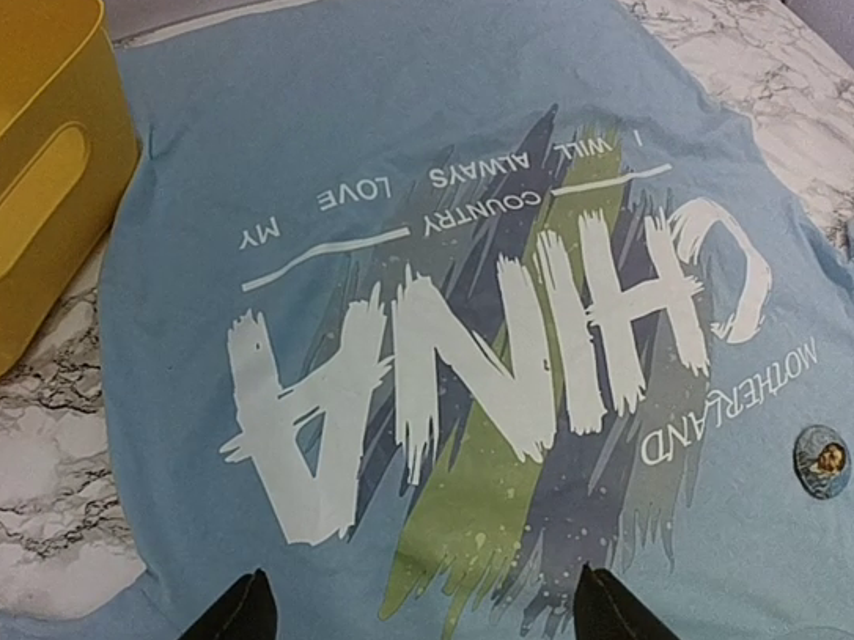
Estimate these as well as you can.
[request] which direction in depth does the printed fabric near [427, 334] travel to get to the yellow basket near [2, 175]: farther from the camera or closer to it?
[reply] Closer.
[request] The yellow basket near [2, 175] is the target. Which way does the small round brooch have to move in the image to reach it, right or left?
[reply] Left.
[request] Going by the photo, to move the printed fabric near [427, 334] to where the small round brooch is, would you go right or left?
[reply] Right.
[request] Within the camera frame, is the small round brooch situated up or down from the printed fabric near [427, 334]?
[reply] Down.
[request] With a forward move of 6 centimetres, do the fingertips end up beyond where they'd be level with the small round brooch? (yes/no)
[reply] No.
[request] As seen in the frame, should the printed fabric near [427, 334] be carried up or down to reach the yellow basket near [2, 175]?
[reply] Up.
